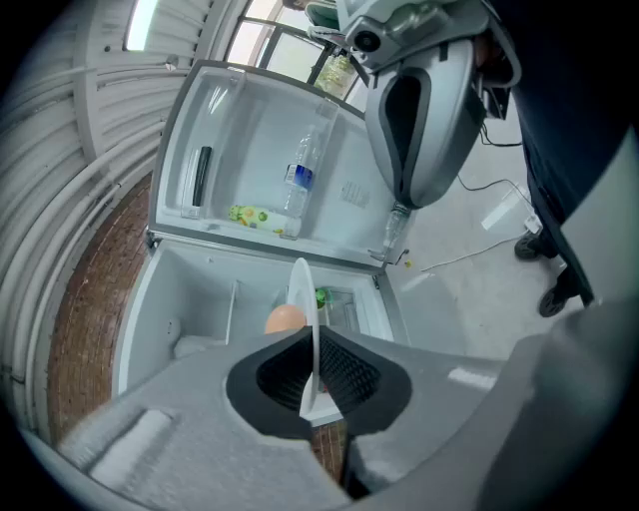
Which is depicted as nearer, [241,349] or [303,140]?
[241,349]

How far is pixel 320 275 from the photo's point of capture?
59.0 cm

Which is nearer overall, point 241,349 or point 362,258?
point 241,349

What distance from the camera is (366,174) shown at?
37.1 cm

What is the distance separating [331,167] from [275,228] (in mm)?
207

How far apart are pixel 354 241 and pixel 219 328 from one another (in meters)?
0.731

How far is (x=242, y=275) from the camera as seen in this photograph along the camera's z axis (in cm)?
51.2

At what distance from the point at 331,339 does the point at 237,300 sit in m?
0.756

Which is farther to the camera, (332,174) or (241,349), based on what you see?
(332,174)

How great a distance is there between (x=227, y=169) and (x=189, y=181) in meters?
0.093

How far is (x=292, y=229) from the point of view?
356mm

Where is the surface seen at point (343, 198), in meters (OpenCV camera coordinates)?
(0.068, -0.155, 0.396)

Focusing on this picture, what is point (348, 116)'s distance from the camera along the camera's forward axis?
28.0 centimetres

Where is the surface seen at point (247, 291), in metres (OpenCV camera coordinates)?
(-0.318, 0.167, 0.620)

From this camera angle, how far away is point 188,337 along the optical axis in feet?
1.314

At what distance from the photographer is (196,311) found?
1.909ft

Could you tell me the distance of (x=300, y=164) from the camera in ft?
1.057
